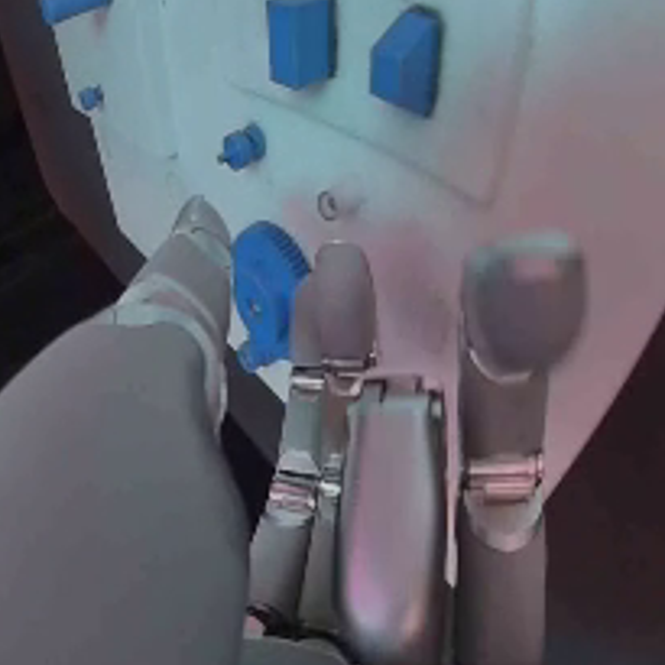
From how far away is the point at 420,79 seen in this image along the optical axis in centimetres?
11.0

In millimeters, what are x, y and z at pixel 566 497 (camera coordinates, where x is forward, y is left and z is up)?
(160, -94, -48)

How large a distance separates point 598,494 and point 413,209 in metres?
0.11

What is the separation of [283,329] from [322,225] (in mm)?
46

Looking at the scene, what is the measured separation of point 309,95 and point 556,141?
82 mm

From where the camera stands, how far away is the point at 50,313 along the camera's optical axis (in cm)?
78.3

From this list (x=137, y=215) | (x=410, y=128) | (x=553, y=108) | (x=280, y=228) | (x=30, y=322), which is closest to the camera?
(x=553, y=108)

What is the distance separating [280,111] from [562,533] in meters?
0.18

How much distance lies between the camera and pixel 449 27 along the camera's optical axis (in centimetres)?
10.7

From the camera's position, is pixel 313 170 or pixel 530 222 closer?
pixel 530 222

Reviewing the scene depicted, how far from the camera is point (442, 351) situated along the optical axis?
16.4cm

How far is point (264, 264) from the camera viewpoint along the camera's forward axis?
0.647 ft

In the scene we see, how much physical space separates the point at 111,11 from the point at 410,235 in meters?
0.19

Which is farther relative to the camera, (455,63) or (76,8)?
(76,8)

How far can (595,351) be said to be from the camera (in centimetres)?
12.2

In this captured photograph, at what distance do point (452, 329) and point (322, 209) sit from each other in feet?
0.18

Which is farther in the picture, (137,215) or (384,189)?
(137,215)

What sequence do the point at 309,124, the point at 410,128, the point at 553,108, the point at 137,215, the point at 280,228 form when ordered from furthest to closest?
the point at 137,215 > the point at 280,228 > the point at 309,124 > the point at 410,128 > the point at 553,108

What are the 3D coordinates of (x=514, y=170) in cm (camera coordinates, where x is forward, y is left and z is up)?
(11.8, -5.1, 3.6)

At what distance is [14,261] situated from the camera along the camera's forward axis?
88.0 centimetres

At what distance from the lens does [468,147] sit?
0.397 feet

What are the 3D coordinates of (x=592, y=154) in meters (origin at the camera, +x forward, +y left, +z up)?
(0.102, -0.067, 0.036)

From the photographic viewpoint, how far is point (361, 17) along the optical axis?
0.398 feet
